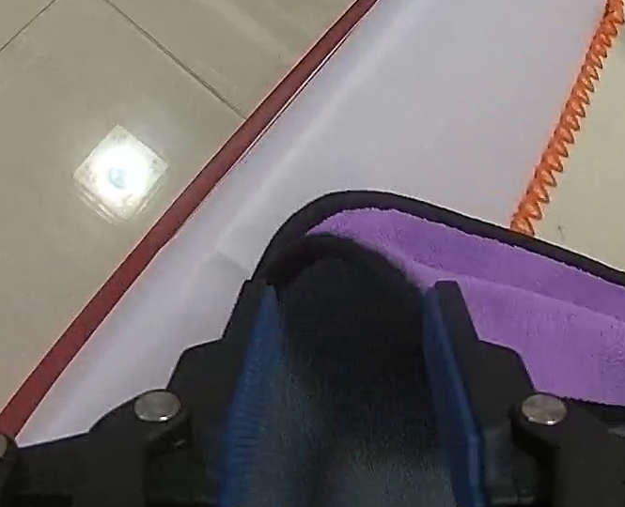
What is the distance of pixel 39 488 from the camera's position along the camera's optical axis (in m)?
0.070

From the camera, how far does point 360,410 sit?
17.4 cm

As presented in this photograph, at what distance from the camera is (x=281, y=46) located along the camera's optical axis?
3.450ft

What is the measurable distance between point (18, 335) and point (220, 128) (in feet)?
1.625

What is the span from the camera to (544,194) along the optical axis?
0.232m

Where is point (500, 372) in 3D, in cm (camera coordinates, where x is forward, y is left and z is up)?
(9.0, -3.0, -2.0)

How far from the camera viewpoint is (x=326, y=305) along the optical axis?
0.176 meters

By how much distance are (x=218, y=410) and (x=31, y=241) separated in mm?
878

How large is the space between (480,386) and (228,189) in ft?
0.411

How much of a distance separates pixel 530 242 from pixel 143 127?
2.769ft

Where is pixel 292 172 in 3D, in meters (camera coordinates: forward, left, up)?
(0.192, 0.007, 0.027)

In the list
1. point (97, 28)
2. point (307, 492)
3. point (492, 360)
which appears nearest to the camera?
point (492, 360)

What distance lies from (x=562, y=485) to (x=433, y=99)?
17.8cm

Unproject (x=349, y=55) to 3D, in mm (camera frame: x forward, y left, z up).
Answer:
(211, -14, 75)

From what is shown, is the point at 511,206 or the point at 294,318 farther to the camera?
the point at 511,206

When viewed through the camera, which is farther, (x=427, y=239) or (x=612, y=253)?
(x=612, y=253)

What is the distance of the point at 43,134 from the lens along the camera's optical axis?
0.871 m

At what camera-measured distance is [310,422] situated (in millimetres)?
169

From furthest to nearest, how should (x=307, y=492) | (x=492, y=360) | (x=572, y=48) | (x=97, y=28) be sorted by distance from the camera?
1. (x=97, y=28)
2. (x=572, y=48)
3. (x=307, y=492)
4. (x=492, y=360)

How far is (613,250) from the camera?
24.3cm

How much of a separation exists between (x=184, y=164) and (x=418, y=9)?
0.783m

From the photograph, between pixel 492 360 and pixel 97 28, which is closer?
pixel 492 360

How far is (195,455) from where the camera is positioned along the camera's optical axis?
77mm
